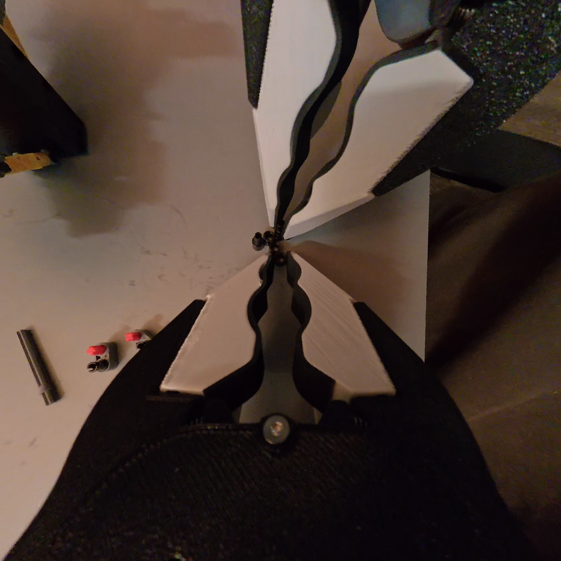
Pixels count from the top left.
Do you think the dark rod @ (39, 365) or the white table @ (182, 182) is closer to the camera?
the dark rod
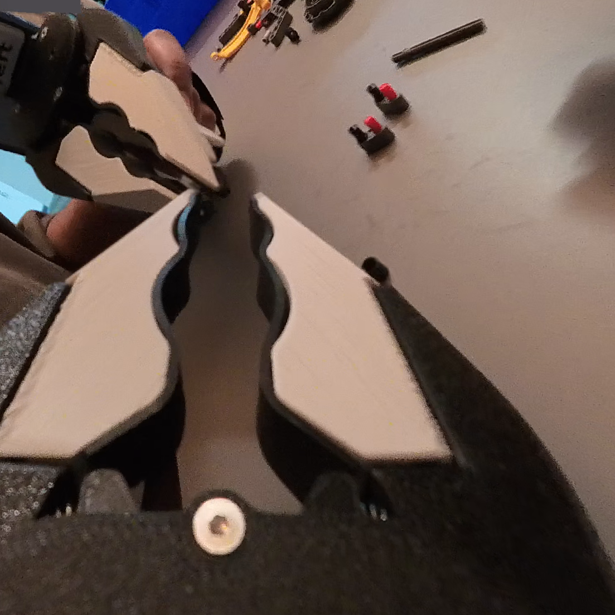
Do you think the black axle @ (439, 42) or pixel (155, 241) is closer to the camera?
pixel (155, 241)
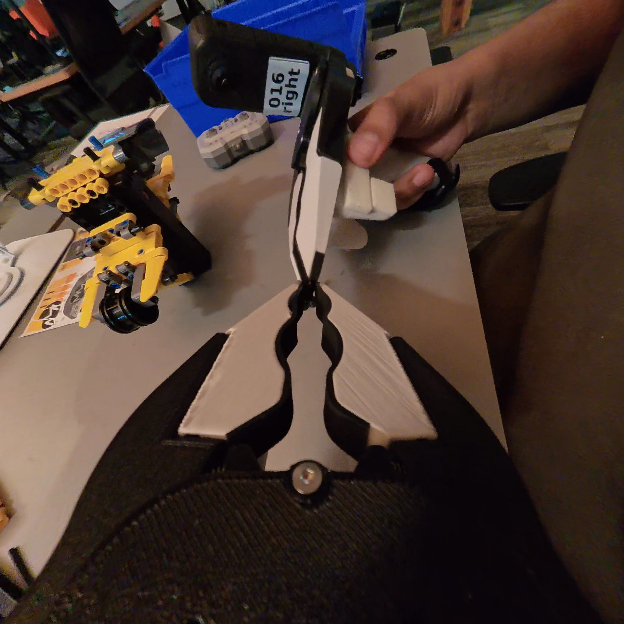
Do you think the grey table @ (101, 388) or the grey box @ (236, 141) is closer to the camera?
the grey table
